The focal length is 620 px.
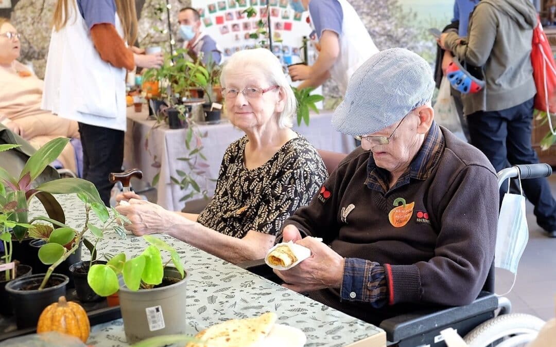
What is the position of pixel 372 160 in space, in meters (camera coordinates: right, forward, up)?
(0.24, 1.59, 0.03)

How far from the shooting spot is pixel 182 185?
3.24 metres

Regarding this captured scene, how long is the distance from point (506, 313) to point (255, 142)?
3.44 ft

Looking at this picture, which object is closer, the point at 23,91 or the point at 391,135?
the point at 391,135

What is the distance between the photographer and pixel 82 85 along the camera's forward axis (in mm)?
3223

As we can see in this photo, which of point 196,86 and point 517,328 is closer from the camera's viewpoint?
point 517,328

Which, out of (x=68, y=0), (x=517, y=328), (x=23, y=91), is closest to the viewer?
(x=517, y=328)

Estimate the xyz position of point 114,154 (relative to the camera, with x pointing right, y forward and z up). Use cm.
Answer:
(-89, 337, 10)

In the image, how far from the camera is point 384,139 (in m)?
1.48

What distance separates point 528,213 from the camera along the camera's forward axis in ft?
14.2

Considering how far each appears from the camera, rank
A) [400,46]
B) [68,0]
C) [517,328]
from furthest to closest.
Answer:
[400,46], [68,0], [517,328]

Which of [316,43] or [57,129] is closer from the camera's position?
[316,43]

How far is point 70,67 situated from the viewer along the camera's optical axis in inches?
126

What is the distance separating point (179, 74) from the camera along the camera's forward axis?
11.7 ft

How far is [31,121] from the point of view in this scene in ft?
14.5

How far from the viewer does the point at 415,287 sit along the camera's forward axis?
51.1 inches

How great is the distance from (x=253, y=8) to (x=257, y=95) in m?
1.54

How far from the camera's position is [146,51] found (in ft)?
13.6

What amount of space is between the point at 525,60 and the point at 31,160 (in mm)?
3127

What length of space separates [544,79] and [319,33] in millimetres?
1339

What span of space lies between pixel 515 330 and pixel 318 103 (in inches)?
142

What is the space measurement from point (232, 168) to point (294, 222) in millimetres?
548

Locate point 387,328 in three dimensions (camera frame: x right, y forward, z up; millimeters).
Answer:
(201, 1139, -284)
